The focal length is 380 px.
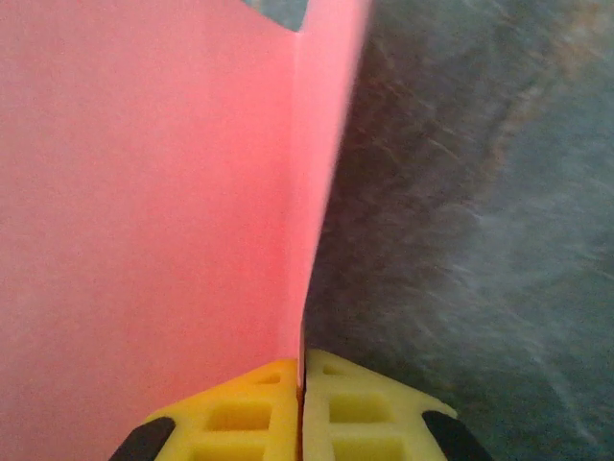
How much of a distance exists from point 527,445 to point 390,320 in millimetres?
35

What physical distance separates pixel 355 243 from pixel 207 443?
0.194 ft

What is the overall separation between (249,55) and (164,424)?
0.328 feet

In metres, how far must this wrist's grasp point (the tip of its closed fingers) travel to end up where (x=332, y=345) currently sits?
0.012

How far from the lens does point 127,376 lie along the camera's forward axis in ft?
0.354

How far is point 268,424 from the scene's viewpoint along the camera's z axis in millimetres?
66

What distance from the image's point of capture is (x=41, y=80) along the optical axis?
0.119 m

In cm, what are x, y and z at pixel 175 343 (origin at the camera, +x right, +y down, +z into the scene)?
(-3.6, 3.2, 10.7)

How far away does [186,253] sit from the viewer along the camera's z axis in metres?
0.110

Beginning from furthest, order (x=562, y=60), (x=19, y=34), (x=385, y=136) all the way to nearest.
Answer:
(x=19, y=34)
(x=385, y=136)
(x=562, y=60)

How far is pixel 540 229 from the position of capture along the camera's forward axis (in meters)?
0.071

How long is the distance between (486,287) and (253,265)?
0.060m

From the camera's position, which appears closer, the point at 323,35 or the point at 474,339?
the point at 474,339

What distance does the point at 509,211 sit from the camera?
0.246 feet

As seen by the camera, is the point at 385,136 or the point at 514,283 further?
the point at 385,136

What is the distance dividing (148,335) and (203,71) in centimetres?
8.0

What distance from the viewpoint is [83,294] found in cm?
11.3

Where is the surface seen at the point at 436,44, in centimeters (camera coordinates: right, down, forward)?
(3.2, -4.4, 8.9)

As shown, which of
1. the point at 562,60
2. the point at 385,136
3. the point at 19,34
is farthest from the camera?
the point at 19,34

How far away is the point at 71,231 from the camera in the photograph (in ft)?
0.377

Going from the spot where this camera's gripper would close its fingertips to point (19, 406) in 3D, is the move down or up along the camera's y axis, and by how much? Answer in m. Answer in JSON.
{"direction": "down", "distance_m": 0.018}

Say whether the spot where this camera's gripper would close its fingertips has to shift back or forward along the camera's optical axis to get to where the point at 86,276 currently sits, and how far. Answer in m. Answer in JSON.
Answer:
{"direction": "forward", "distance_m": 0.020}

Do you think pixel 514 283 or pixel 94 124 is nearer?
pixel 514 283

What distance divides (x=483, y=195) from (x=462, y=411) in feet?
0.149

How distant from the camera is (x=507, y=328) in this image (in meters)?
0.074

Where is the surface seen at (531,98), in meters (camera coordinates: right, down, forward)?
(0.045, -0.026, 0.074)

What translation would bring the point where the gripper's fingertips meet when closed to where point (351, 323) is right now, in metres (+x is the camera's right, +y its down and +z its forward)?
(0.012, -0.011, 0.006)
